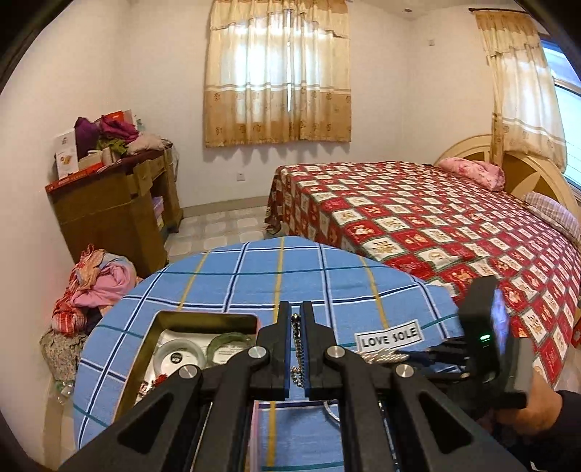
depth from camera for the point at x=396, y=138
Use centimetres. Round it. 232
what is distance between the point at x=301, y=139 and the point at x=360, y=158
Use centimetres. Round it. 80
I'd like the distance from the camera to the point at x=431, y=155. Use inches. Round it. 82
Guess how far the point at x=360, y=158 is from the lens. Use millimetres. 2367
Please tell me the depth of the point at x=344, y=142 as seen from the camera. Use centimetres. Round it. 223
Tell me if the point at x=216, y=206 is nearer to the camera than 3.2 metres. Yes
